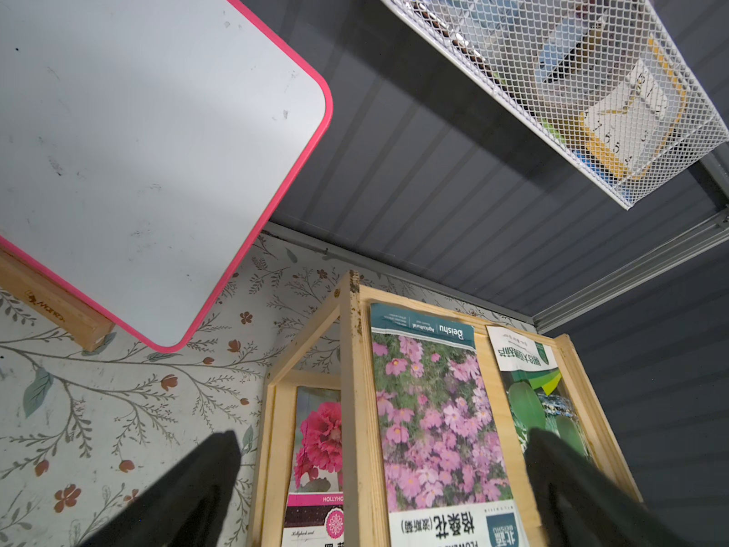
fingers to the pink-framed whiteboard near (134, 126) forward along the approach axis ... 0.21 meters.
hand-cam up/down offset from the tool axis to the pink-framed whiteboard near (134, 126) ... Up 0.08 meters.
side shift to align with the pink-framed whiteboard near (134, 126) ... Left 0.20 meters.
